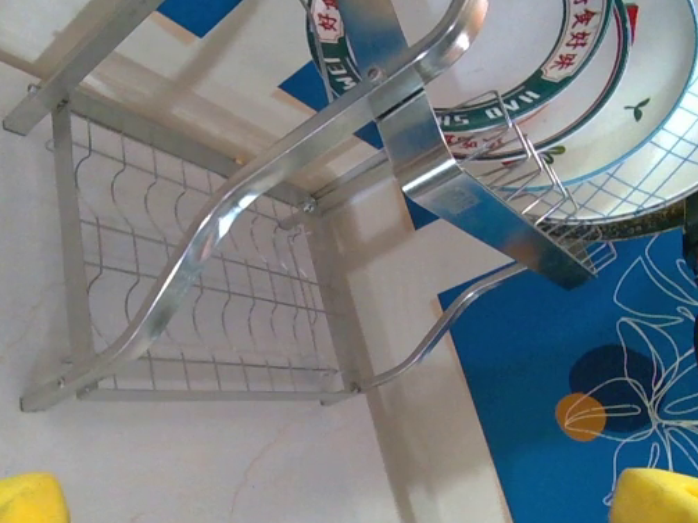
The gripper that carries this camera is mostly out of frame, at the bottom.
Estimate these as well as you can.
Does the end effector need a leftward or rightward shift to align with the plate seen at <547, 18>?
A) right
B) left
A
What is the forward (approach-axis) distance from the jaw tips to the plate seen at <547, 18>?
A) 18.8 cm
B) 12.2 cm
C) 28.8 cm
C
Looking at the wrist feed, should the fingers be moved up or down to point at the plate seen at <547, 18>?
A) up
B) down
A
